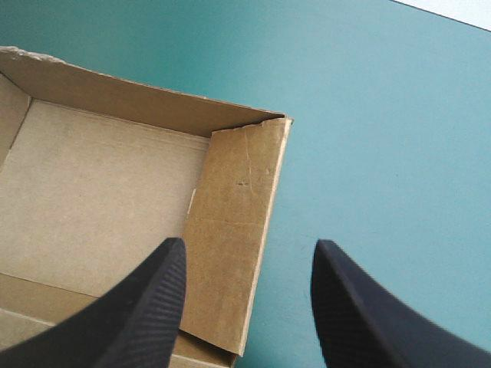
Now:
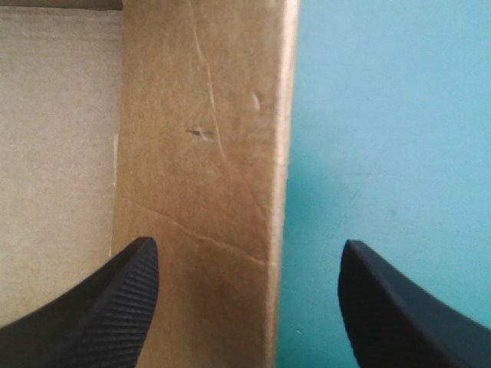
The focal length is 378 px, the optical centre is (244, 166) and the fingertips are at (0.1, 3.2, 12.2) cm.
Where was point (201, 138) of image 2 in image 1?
[242, 186]
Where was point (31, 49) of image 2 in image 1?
[153, 145]
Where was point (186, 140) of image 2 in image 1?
[235, 187]
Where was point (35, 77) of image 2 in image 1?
[151, 158]
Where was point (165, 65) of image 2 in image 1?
[230, 159]
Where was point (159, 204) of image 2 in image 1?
[215, 215]
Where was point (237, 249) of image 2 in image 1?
[251, 223]
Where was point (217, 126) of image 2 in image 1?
[250, 180]
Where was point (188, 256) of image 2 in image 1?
[228, 233]
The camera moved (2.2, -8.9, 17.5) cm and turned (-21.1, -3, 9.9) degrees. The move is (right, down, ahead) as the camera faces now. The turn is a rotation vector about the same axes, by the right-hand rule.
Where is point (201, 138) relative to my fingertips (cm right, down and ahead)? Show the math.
Match in image 1: (242, 186)
Lens distortion: small
Without the rotation = (242, 186) rotated by (21.1, 3, -9.9) degrees = (253, 42)
Parallax in y = 42 - 138 = -96 px
Pixels from centre = 42 - 166 = -124 px
Depth = (focal length * move down - pixels from centre * move ahead) / parallax = (378 * (-8.9) - (-124) * 17.5) / (-96) = (-3364.2 - (-2170)) / (-96) = -1194.2 / (-96) = 12.4 cm
Right of the camera = (x - centre x) * depth / focal length = (201 - 244) * 12.4 / 378 = -1.4 cm
Down from the camera = (y - centre y) * depth / focal length = (138 - 166) * 12.4 / 378 = -0.9 cm
Offset = (right, down, depth) - fingertips = (-1.4, -0.9, 12.4) - (0.1, 3.2, 12.2) = (-1.5, -4.1, 0.2) cm
Between the fingers? no
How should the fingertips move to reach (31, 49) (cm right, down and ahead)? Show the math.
Match in image 1: (153, 145)
Lens distortion: small
Without the rotation = (153, 145) rotated by (21.1, 3, -9.9) degrees = (152, 14)
Parallax in x = 152 - 31 = 121 px
Pixels from centre = 152 - 244 = -92 px
Depth = (focal length * move right - pixels from centre * move ahead) / parallax = (378 * 2.2 - (-92) * 17.5) / 121 = (831.6 - (-1610)) / 121 = 2441.6 / 121 = 20.2 cm
Right of the camera ≈ -11.2 cm
Down from the camera ≈ -6.2 cm
Offset = (right, down, depth) - fingertips = (-11.2, -6.2, 20.2) - (0.1, 3.2, 12.2) = (-11.3, -9.4, 8.0) cm
Between the fingers? no
